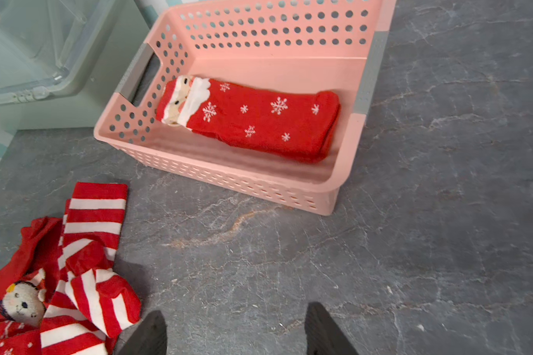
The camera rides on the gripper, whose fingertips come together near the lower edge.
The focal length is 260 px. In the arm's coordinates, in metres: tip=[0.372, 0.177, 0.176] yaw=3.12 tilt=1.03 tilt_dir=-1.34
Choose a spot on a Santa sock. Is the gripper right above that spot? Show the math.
Santa sock: at (284, 124)
Where the gripper would land: (302, 337)
Gap right in the image: about 0.008 m, after correcting for the viewing angle (in raw pixels, the point is left of the landing spot)
Gap up in the image: about 0.204 m
Image right, in the arm's axes = (cos(yaw), sin(yaw)) = (cos(3.12), sin(3.12)) = (-1.000, 0.022)
Image up, in the arm's axes = (-sin(yaw), cos(yaw)) = (-0.022, -1.000)
Move = gap right * image right + gap up * image up = 0.008 * (-1.000, 0.022) + 0.204 * (-0.022, -1.000) = (-0.012, -0.204) m
New position = tip + move = (0.372, 0.177) + (-0.012, -0.204) = (0.360, -0.027) m
Distance to move = sqrt((-0.012)^2 + (-0.204)^2) = 0.204 m
Lined up (within 0.02 m)? 0.204 >= 0.02, so no
